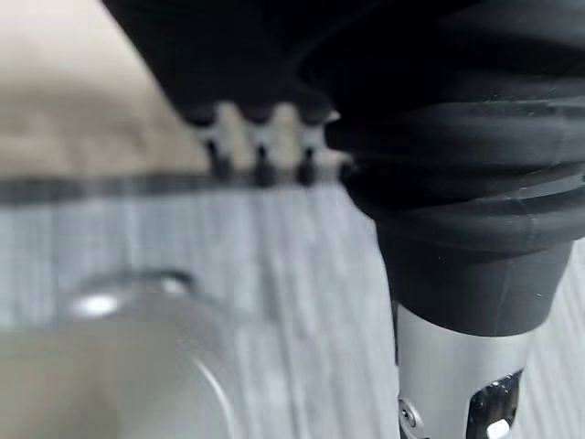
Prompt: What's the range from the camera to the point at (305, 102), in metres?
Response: 0.101 metres

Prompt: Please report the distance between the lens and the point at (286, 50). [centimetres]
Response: 9.4 centimetres

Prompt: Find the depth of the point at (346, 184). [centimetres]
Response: 9.6 centimetres

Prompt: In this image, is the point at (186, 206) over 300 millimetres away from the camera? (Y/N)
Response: Y

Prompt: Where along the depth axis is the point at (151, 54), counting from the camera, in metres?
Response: 0.113 metres

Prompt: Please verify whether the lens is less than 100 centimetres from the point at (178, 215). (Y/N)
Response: Y

